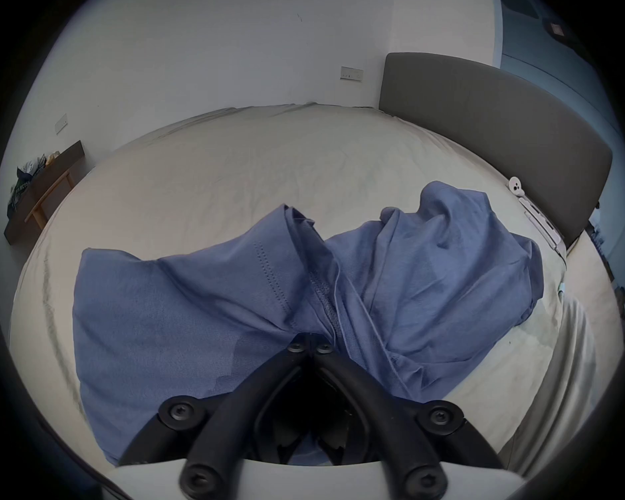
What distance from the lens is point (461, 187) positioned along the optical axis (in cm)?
32.2

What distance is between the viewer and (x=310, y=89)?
962 mm

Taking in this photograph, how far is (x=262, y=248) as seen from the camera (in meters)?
0.120

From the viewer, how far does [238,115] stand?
28.56 inches

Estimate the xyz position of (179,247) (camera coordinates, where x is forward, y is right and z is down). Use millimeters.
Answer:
(175, -146, -3)

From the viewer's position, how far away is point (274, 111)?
746 mm

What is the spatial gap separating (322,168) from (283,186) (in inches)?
3.43

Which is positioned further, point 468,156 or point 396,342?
point 468,156

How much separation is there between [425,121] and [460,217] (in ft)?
3.632

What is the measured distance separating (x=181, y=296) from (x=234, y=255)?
61mm

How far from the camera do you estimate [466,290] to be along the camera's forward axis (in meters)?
0.126

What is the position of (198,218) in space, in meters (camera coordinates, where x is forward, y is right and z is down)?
(0.207, -0.142, -0.040)

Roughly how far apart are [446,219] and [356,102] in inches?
56.93

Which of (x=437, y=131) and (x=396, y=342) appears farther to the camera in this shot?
(x=437, y=131)

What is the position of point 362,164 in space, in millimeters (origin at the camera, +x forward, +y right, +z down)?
(327, 94, -162)

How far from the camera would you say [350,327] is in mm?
114

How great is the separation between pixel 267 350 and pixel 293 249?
2.89 inches

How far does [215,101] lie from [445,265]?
135.6 centimetres

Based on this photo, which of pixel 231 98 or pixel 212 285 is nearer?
pixel 212 285

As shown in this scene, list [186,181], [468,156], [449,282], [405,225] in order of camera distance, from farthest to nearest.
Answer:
1. [468,156]
2. [186,181]
3. [405,225]
4. [449,282]

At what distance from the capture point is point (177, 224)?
0.199 m

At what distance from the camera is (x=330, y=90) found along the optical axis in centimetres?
99.7

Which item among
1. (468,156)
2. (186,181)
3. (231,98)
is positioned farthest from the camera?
(231,98)
